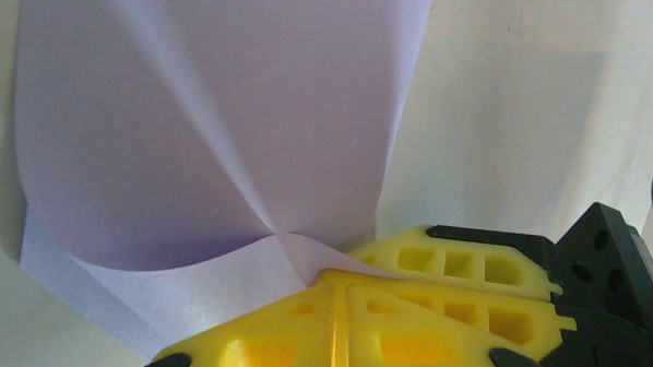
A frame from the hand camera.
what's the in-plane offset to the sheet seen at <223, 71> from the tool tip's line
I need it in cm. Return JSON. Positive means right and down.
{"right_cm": -2.5, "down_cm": -4.6}
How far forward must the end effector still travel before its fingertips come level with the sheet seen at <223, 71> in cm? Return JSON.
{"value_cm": 2.1}
